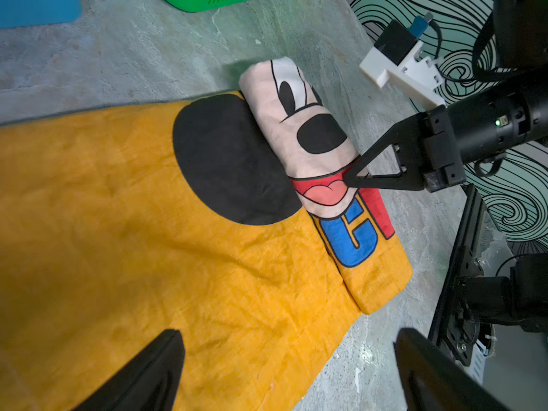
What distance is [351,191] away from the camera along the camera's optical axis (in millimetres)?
257

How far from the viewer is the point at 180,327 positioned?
180mm

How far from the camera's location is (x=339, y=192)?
25.3 centimetres

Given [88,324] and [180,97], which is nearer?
[88,324]

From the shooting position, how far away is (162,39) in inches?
9.90

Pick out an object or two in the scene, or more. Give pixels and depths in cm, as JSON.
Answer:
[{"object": "pillowcase", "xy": [107, 213], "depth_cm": 18.0}]

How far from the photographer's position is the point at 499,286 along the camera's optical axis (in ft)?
1.065

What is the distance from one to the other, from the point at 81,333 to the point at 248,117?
219mm

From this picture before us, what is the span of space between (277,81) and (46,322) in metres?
0.266

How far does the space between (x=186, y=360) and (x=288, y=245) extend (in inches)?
4.88

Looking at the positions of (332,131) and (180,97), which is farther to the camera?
(332,131)

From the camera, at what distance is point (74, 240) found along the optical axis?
0.551ft

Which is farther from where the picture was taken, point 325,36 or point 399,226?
point 325,36

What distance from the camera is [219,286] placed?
0.199m

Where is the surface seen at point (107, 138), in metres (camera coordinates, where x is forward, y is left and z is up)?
(0.193, 0.132, 0.050)

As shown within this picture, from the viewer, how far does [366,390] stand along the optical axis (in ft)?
0.795

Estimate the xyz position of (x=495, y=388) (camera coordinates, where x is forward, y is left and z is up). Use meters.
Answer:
(0.353, -0.368, -0.285)

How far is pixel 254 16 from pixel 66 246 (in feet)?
1.123
